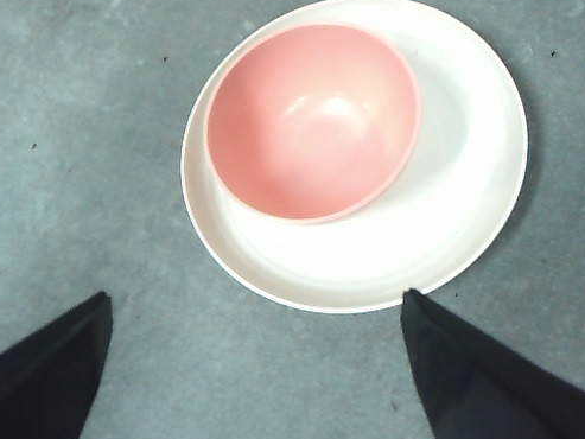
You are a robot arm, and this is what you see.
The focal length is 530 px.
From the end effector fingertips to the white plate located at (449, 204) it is 214 millimeters.
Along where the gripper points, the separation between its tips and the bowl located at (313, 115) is 242 millimeters.
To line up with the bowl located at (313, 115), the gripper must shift right.
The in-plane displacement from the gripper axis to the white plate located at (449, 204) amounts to 110 millimeters right and 52 millimeters down.
